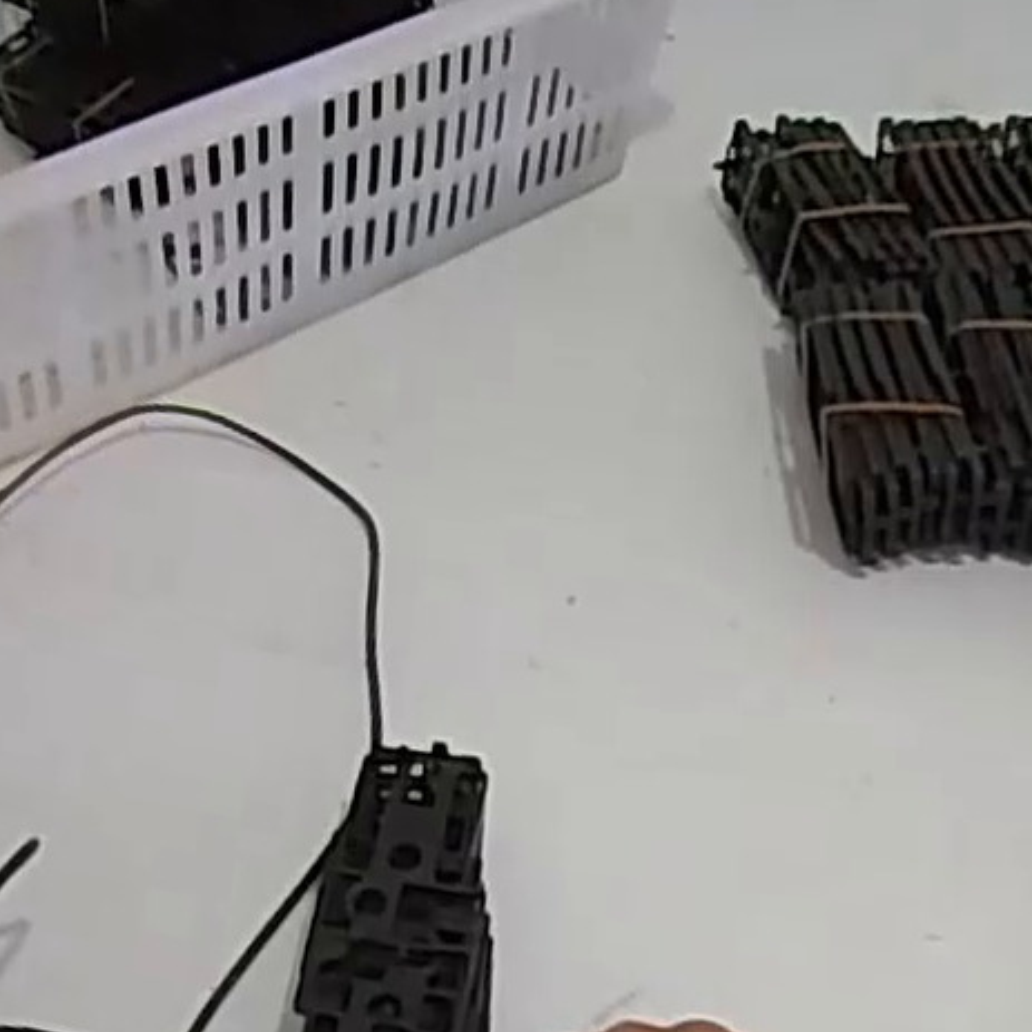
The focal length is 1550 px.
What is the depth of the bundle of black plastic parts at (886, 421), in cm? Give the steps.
Opposite edges: (853, 282), (923, 553)
Actual span ≈ 10.6 cm
Apparent span = √((923 - 853)² + (553 - 282)²) = 280 px
Distance from the camera = focal length × actual span / apparent span = 1550 × 10.6 / 280 = 58.7 cm
